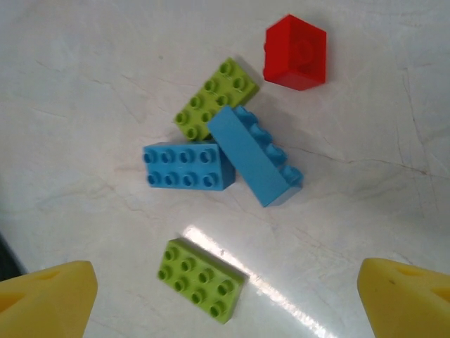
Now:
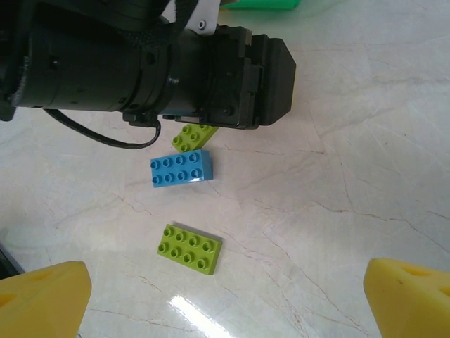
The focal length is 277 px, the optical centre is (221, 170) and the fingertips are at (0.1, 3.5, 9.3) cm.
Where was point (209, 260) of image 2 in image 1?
[226, 306]
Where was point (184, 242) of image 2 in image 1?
[193, 272]
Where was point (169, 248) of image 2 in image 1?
[173, 276]
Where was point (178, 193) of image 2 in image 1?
[184, 195]
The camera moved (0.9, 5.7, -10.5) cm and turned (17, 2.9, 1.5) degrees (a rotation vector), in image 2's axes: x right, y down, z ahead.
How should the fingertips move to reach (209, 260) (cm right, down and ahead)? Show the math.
Match in image 1: (226, 306)
Lens distortion: small
Without the rotation = (226, 306) rotated by (-17, -2.9, -1.5) degrees = (217, 430)
Disparity in y = 430 - 260 = 170 px
Pixels from centre = 430 - 170 = 260 px
Depth = (focal length · move down - pixels from centre · move ahead) / disparity = (277 · 5.7 - 260 · (-10.5)) / 170 = (1578.9 - (-2730)) / 170 = 4308.9 / 170 = 25.3 cm
Right of the camera = (x - centre x) · depth / focal length = (209 - 221) · 25.3 / 277 = -1.1 cm
Down from the camera = (y - centre y) · depth / focal length = (260 - 170) · 25.3 / 277 = 8.2 cm
From the fingertips = (right, down, depth) - fingertips = (-1.1, 8.2, 25.3) - (0.1, 3.5, 9.3) = (-1.2, 4.7, 16.0) cm
Between the fingers? no
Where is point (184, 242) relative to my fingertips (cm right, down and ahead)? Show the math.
Match in image 1: (193, 272)
Lens distortion: small
Without the rotation = (193, 272) rotated by (-17, -2.9, -1.5) degrees = (177, 383)
Disparity in y = 383 - 242 = 141 px
Pixels from centre = 383 - 170 = 213 px
Depth = (focal length · move down - pixels from centre · move ahead) / disparity = (277 · 5.7 - 213 · (-10.5)) / 141 = (1578.9 - (-2236.5)) / 141 = 3815.4 / 141 = 27.1 cm
Right of the camera = (x - centre x) · depth / focal length = (184 - 221) · 27.1 / 277 = -3.6 cm
Down from the camera = (y - centre y) · depth / focal length = (242 - 170) · 27.1 / 277 = 7.0 cm
From the fingertips = (right, down, depth) - fingertips = (-3.6, 7.0, 27.1) - (0.1, 3.5, 9.3) = (-3.7, 3.5, 17.8) cm
Between the fingers? no
